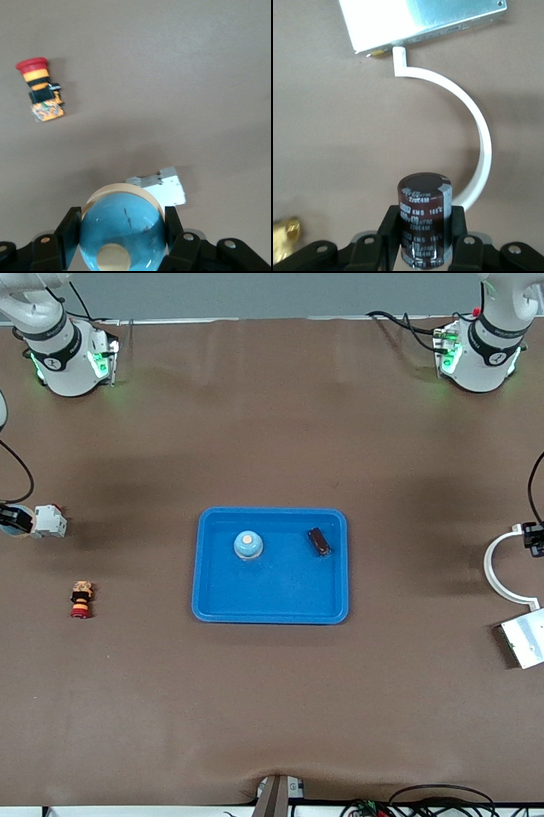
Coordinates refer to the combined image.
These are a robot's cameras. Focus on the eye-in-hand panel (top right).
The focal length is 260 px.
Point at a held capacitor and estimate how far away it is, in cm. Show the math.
Position in the image: (424, 216)
Opposite edges: (424, 172), (424, 269)
Apparent span = 269 − 172 = 97 px
Actual span ≈ 5.1 cm
Depth = focal length × actual span ÷ apparent span = 260 × 5.1 ÷ 97 = 13.7 cm
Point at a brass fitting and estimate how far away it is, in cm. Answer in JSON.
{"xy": [277, 237], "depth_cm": 27.0}
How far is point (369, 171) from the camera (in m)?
0.276
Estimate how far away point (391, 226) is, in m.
0.135
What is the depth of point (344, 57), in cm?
25.3
